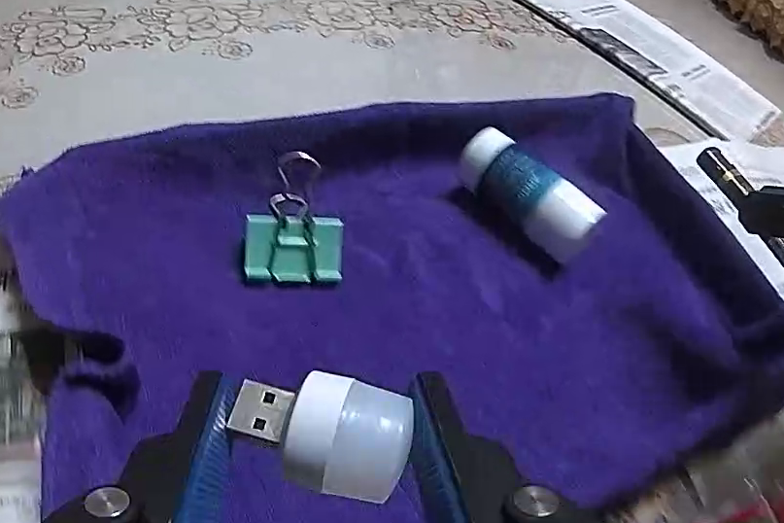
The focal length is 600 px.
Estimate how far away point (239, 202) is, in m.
0.28
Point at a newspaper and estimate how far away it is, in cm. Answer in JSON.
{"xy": [655, 54], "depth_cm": 51.4}
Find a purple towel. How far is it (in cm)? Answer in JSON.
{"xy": [611, 366], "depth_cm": 24.6}
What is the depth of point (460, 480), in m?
0.08
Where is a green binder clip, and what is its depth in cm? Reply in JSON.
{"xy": [288, 248], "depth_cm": 25.6}
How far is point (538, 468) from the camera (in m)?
0.21
